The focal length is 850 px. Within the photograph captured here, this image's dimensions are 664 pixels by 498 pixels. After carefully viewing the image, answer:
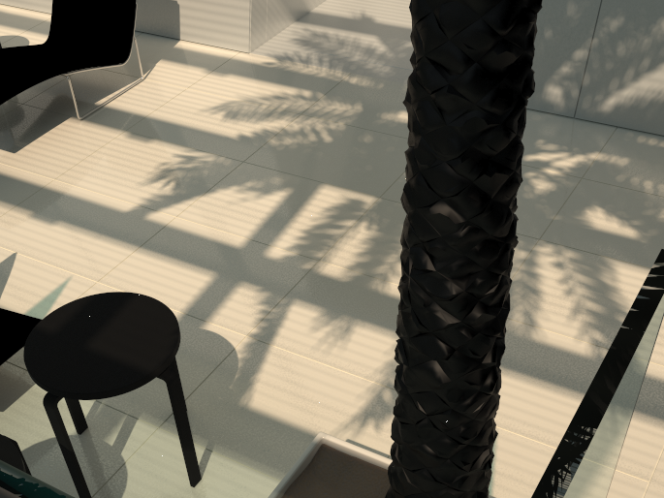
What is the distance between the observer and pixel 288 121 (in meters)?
6.95

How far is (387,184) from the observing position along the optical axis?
6.12m

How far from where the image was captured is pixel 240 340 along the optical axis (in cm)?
480

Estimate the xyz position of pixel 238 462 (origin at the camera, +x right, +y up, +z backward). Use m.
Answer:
(-0.46, -1.04, -4.04)

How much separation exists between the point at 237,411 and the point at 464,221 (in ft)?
9.09

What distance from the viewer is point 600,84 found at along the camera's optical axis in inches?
260

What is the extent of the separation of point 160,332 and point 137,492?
0.84 metres

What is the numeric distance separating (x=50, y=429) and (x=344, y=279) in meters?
1.97

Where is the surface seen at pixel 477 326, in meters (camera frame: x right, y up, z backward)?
(0.34, -0.18, -1.99)

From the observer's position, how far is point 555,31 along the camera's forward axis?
6.67 meters

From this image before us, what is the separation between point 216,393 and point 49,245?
1926 millimetres

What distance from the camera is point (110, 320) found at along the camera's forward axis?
148 inches

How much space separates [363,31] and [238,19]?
1168mm

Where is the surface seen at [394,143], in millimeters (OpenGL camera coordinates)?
(458, 763, -6588)

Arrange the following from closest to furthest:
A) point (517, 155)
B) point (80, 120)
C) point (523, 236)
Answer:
point (517, 155), point (523, 236), point (80, 120)

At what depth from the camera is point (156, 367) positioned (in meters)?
3.49

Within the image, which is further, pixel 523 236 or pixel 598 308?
pixel 523 236

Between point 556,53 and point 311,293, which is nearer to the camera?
point 311,293

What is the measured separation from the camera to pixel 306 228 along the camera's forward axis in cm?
571

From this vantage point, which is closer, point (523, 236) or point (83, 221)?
point (523, 236)

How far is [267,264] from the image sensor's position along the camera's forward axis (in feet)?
17.7

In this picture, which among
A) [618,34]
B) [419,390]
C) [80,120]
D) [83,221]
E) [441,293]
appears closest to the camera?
[441,293]

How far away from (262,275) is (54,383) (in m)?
2.03
